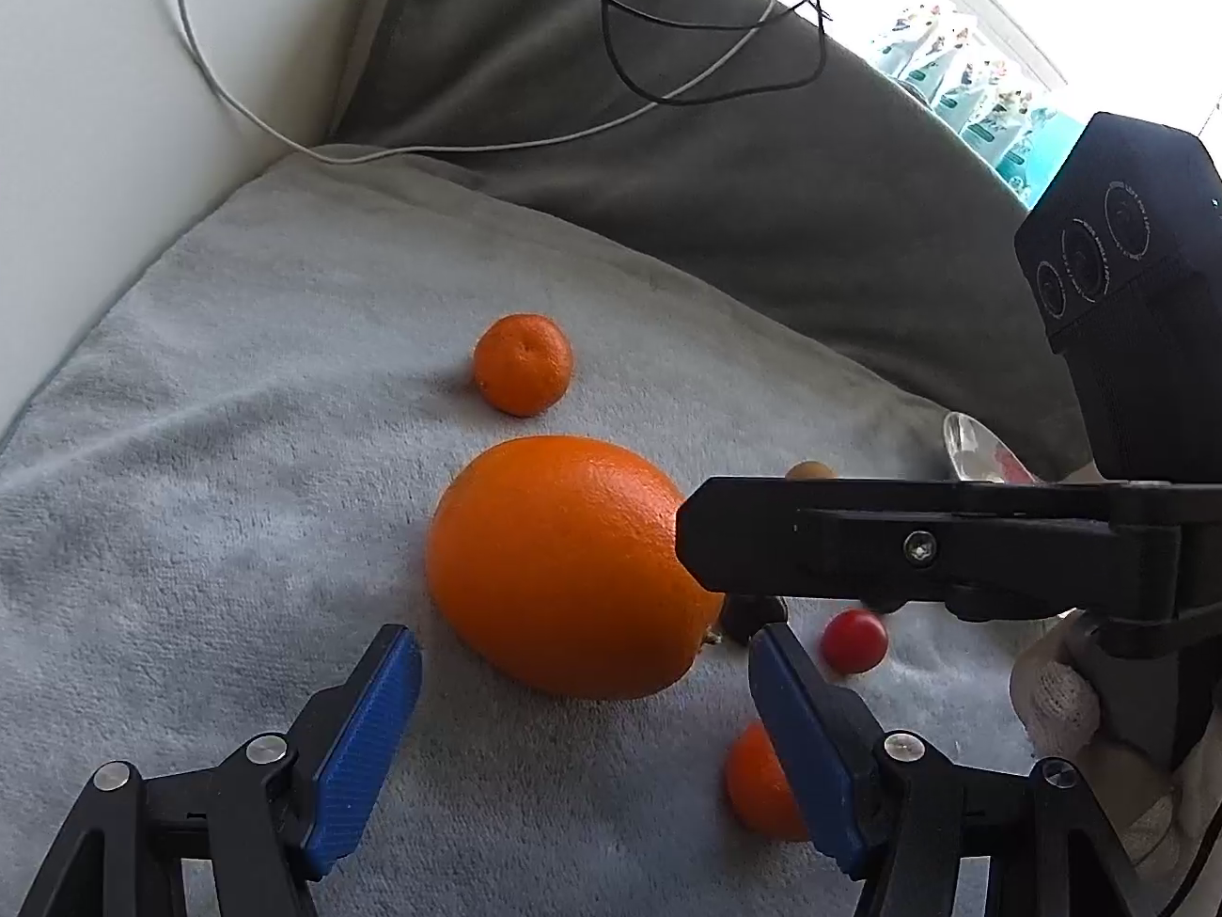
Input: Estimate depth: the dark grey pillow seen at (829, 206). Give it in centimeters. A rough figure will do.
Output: Approx. 34 cm.
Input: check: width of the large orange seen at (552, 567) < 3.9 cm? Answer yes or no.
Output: No.
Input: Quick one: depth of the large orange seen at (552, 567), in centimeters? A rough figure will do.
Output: Approx. 12 cm.
